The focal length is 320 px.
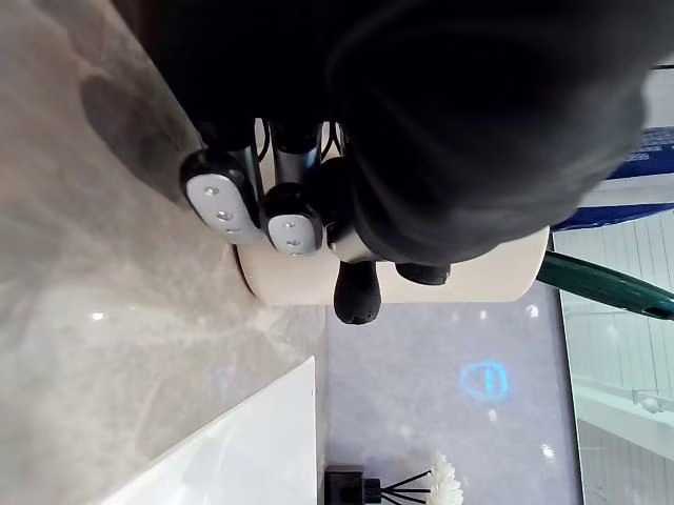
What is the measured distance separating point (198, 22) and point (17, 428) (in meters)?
0.067

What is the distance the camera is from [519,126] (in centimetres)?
4.4

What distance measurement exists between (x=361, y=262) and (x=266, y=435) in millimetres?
105

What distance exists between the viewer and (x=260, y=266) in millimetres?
132

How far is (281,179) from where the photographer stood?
0.098 metres

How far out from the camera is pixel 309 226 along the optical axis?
0.311ft

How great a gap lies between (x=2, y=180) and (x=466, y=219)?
7.2cm

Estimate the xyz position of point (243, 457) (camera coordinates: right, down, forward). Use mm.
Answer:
(-40, 76, 127)

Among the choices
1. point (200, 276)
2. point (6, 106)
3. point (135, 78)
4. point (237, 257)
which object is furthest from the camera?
point (237, 257)

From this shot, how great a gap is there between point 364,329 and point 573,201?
41.4 cm

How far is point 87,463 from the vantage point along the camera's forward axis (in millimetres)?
55

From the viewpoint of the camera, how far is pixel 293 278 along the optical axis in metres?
0.138

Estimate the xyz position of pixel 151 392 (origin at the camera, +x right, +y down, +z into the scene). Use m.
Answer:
(-0.044, 0.029, 0.072)

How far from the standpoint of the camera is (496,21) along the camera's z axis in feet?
0.133

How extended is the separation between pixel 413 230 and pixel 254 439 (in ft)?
0.393

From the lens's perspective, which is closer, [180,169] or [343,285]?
[180,169]

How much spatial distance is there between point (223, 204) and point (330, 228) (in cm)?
3.2

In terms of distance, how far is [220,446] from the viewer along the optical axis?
0.354 feet

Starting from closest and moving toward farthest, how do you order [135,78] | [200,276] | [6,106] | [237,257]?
1. [6,106]
2. [135,78]
3. [200,276]
4. [237,257]

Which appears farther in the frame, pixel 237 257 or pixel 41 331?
pixel 237 257

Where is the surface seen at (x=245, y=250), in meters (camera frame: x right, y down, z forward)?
(-0.040, -0.005, 0.126)

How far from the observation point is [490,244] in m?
0.069

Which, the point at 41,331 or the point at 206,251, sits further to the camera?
the point at 206,251
